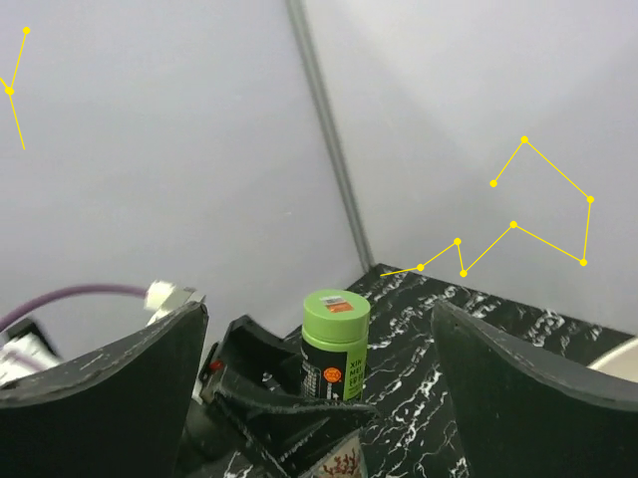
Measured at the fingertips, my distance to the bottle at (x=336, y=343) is 5 inches.
